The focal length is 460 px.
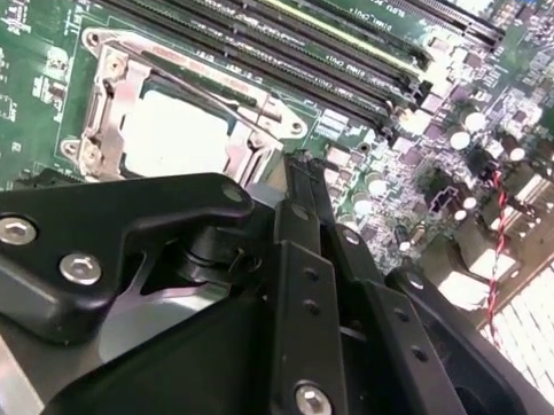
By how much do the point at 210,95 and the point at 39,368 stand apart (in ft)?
0.483

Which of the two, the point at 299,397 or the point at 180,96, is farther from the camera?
the point at 180,96

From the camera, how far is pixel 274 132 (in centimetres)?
20.4

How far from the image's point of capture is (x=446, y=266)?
0.216 metres

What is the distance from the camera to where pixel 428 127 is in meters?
0.202

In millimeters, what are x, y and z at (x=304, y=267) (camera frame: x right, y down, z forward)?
(6, 12, 94)

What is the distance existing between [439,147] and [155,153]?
0.129 meters

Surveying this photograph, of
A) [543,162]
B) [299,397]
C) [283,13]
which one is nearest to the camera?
[299,397]

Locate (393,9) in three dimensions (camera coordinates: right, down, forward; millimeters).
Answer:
(45, -76, 176)

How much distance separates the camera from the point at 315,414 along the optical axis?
0.204 feet

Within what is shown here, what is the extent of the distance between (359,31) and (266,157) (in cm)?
6.7

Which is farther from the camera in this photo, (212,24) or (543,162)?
(543,162)

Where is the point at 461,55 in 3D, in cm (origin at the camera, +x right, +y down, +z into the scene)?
(7.4, -6.1, 18.3)

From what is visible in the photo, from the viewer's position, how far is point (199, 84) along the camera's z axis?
194 mm

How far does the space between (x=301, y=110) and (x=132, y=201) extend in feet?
0.401

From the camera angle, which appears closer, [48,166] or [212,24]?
[212,24]

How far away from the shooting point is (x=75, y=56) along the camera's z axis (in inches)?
7.56

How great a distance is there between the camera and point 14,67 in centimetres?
19.6

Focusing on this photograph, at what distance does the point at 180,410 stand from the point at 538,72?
193 mm

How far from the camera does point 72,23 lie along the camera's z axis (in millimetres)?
184

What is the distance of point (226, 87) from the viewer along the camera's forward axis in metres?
0.195

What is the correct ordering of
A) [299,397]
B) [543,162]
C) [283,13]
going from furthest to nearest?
[543,162] > [283,13] > [299,397]
